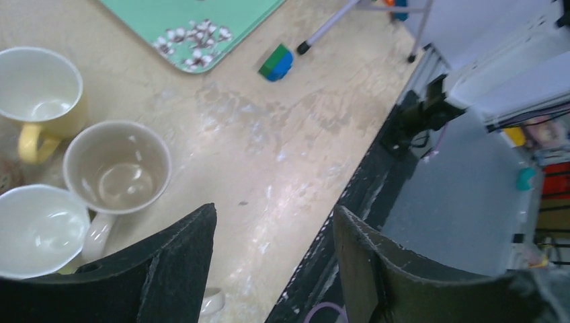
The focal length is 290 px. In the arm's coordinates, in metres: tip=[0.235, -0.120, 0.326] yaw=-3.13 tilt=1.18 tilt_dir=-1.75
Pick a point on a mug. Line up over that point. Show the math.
Mug: pixel (42, 100)
Going straight down, the gripper lands at: (188, 237)
Gap right in the picture ≈ -0.193 m
Gap up in the picture ≈ 0.155 m
Picture right, in the arm's axes = (cos(yaw), sin(yaw)) = (cos(-3.13), sin(-3.13)) = (-1.000, -0.012)
Picture up, in the arm's axes = (-sin(yaw), cos(yaw)) = (0.012, -1.000)
Move = gap right * picture right + gap up * picture up = -0.193 * (-1.000, -0.012) + 0.155 * (0.012, -1.000) = (0.195, -0.153) m
Goal = tip + move = (0.235, -0.120) + (0.195, -0.153) = (0.430, -0.273) m
Length of the move = sqrt(0.195^2 + (-0.153)^2) = 0.248 m
Lined up to begin with (within 0.02 m)? 0.248 >= 0.02, so no
